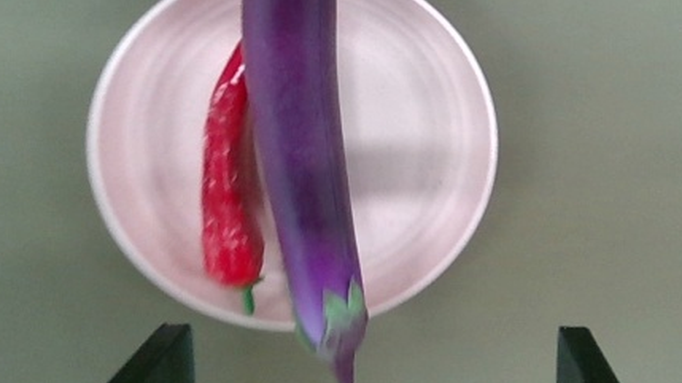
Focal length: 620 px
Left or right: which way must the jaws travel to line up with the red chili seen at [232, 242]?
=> The answer is left.
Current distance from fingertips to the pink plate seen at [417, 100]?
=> I estimate 0.182 m.
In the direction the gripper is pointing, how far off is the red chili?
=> Around 0.154 m to go.
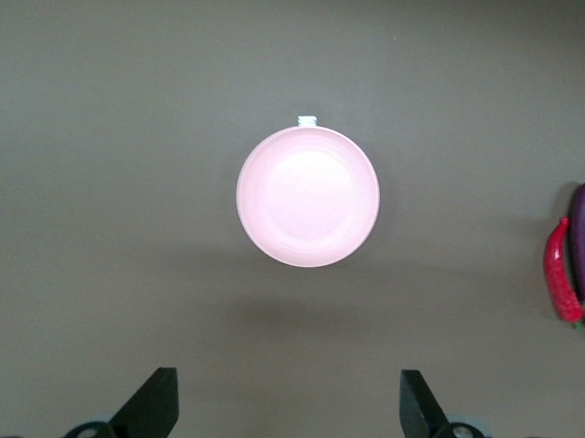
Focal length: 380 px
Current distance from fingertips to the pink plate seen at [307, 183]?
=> I estimate 0.403 m.
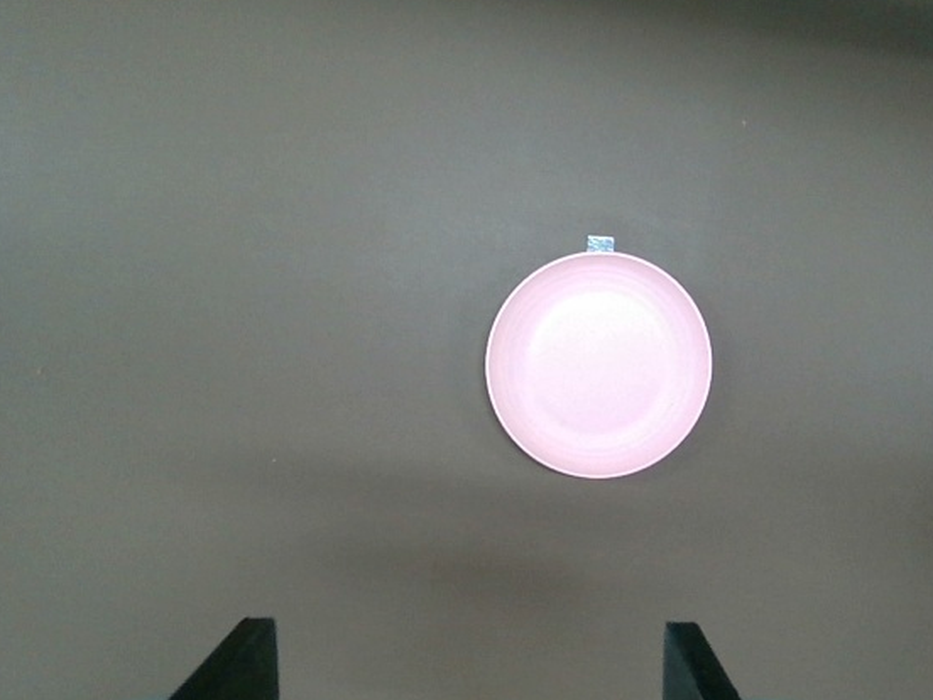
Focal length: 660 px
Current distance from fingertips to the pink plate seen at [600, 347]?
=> I estimate 0.446 m.
